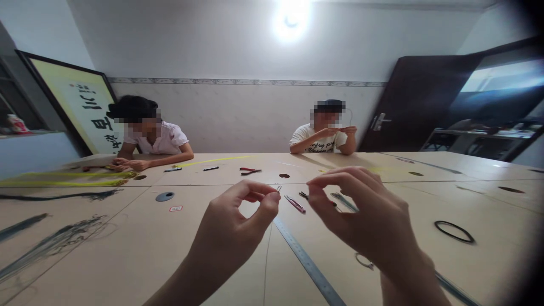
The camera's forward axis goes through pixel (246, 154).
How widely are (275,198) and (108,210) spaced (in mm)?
620

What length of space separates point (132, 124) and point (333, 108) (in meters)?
1.360

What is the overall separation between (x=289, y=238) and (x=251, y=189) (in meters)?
0.328

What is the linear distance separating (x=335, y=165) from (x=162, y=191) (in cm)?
95.4

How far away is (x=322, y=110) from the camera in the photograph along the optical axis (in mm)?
1022

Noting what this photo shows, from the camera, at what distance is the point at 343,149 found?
1019 mm

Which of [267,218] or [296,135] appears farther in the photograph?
[296,135]

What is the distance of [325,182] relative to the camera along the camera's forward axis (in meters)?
0.134

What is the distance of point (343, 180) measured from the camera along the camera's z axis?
124 mm

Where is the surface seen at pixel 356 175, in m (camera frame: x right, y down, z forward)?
(0.105, 0.027, 0.128)

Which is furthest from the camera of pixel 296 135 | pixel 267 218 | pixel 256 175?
pixel 296 135

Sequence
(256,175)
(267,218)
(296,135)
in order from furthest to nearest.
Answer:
(296,135), (256,175), (267,218)

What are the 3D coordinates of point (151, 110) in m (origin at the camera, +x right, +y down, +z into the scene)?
(-0.559, -0.339, 0.789)

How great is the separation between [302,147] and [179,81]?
1.825 metres

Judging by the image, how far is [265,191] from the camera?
0.144 metres

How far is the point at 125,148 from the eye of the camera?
942mm

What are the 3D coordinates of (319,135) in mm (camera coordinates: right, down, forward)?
(464, -153, 860)

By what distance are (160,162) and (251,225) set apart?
0.893 m

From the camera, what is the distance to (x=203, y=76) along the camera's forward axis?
64.56 inches

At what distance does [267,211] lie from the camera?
11.9cm

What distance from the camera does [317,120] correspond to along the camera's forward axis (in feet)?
3.423
